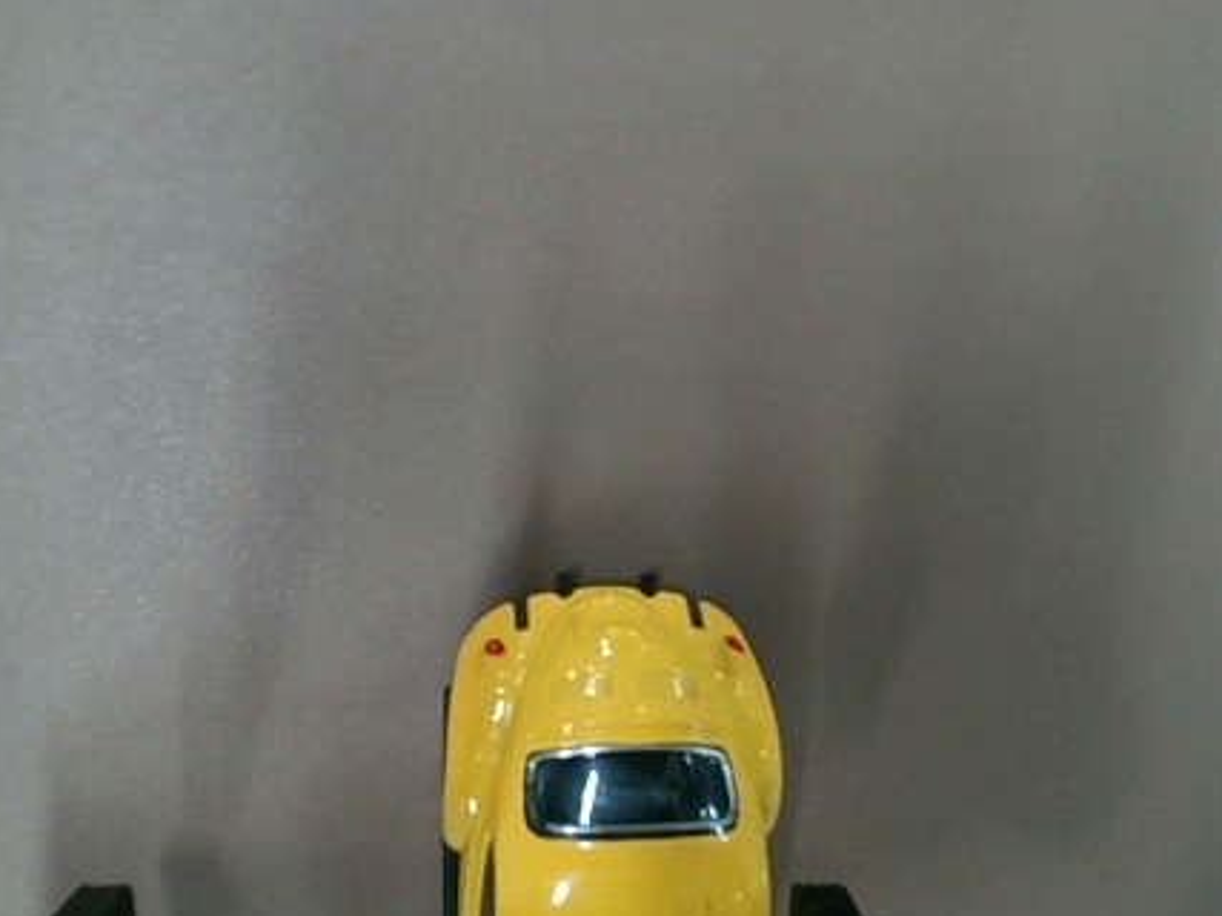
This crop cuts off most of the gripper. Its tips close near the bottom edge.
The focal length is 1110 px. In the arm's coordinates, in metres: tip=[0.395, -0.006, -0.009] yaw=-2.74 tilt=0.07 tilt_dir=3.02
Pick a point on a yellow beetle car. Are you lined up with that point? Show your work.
Yellow beetle car: pixel (613, 739)
Spot straight below the gripper: (465, 907)
Offset right in the image: about 0.019 m
Offset up in the image: about 0.035 m
Image right, in the arm's axes = (cos(yaw), sin(yaw)) = (cos(-2.74), sin(-2.74)) = (-0.920, -0.391)
Image up, in the arm's axes = (-sin(yaw), cos(yaw)) = (0.391, -0.920)
Move = offset right * image right + offset up * image up = 0.019 * (-0.920, -0.391) + 0.035 * (0.391, -0.920) = (-0.004, -0.040) m
Goal = tip + move = (0.395, -0.006) + (-0.004, -0.040) = (0.391, -0.046) m
Length of the move = sqrt((-0.004)^2 + (-0.040)^2) = 0.040 m
Lined up (within 0.02 m)? 0.040 >= 0.02, so no
